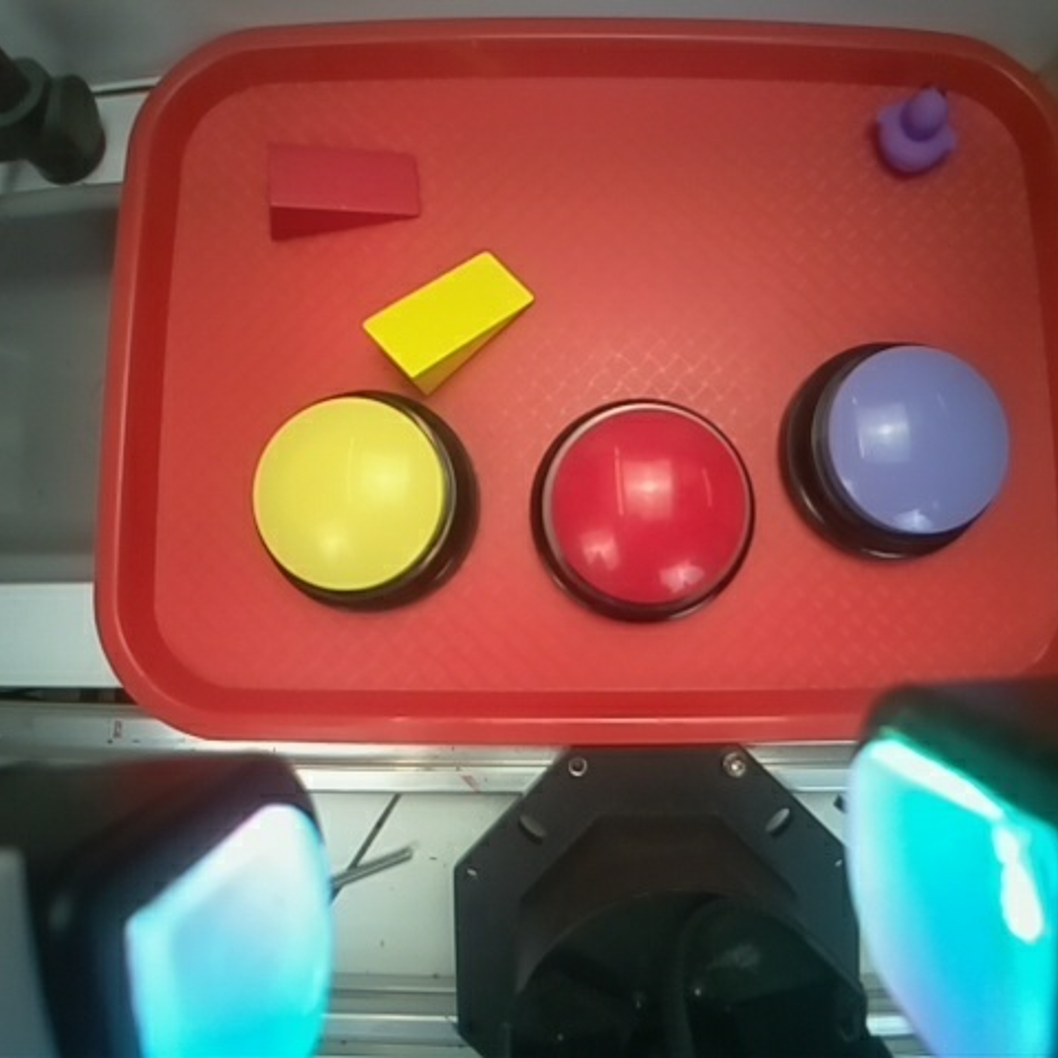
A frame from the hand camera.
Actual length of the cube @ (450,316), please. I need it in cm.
About 6.0 cm, I think.
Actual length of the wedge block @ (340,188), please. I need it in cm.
About 6.1 cm, I think.
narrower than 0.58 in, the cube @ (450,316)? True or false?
false
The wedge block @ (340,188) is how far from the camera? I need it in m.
Somewhere near 0.298 m.
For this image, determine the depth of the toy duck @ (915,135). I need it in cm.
That's 29.7 cm.
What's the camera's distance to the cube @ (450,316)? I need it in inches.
The depth is 11.2 in.
